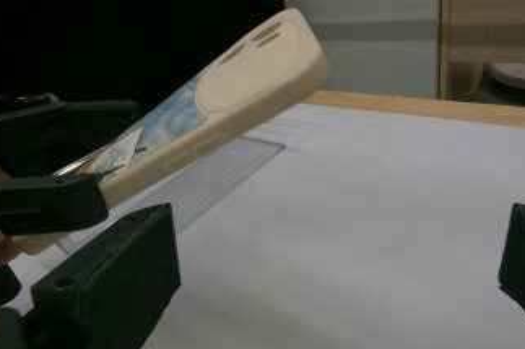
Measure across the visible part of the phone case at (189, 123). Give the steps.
True size: about 10.9 cm
Opposite edges: (101, 182), (316, 39)
Apparent size = sqrt((316 - 101)^2 + (182 - 39)^2) = 258 px
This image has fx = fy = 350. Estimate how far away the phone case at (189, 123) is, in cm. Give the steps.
Distance from the camera = focal length * true size / apparent size = 350 * 10.9 / 258 = 14.8 cm
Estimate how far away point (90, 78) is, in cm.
110.4
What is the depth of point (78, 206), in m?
0.140
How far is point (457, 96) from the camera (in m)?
1.577
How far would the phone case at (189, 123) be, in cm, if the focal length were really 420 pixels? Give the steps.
Distance from the camera = focal length * true size / apparent size = 420 * 10.9 / 258 = 17.7 cm
